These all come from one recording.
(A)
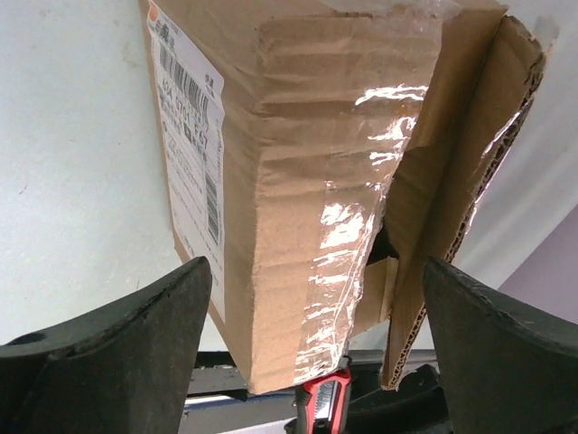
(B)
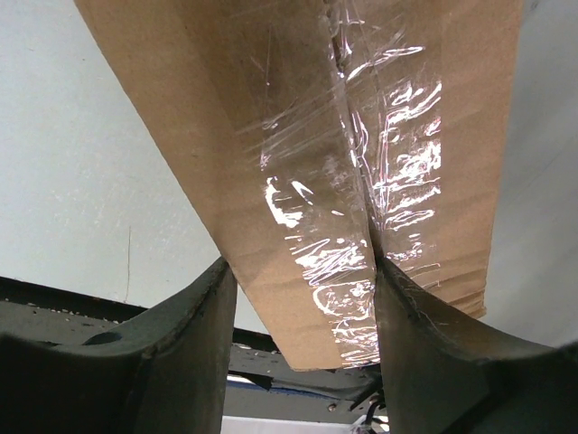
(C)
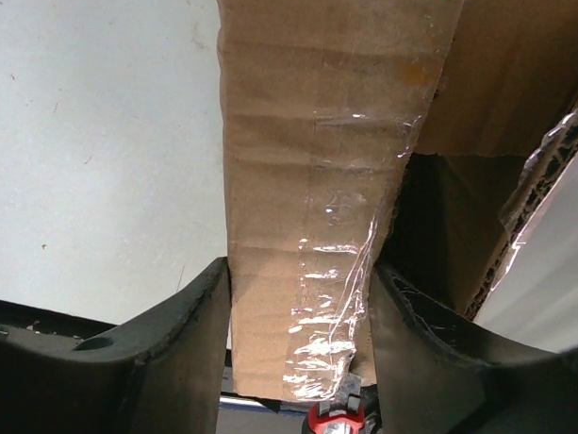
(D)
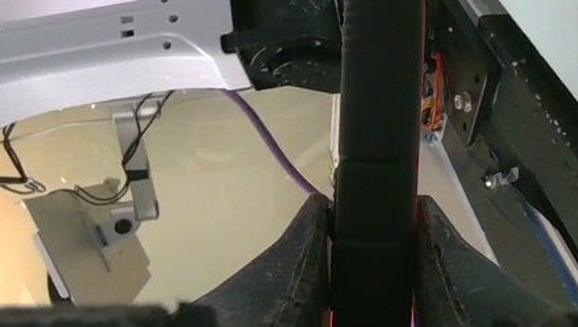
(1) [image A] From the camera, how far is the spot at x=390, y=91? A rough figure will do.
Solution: 109 millimeters
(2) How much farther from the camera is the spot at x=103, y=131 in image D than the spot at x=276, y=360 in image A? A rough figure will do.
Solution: 662 millimeters
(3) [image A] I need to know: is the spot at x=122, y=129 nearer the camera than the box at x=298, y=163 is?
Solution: no
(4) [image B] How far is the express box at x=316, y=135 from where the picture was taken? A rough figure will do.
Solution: 107 millimeters
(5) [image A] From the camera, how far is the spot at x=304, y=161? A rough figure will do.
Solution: 115 millimeters
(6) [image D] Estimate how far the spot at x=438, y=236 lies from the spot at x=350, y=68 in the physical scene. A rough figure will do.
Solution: 37 millimeters
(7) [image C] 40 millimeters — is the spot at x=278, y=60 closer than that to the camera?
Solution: no
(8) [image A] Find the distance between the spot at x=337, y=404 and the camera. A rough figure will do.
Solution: 242 millimeters
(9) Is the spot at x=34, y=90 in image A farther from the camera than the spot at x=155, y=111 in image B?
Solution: yes
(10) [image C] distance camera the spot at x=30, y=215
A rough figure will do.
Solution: 232 millimeters
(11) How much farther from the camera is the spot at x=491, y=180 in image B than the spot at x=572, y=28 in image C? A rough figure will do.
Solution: 30 millimeters
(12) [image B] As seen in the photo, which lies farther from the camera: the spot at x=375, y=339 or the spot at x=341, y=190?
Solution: the spot at x=375, y=339
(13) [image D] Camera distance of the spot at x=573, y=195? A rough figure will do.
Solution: 266 millimeters
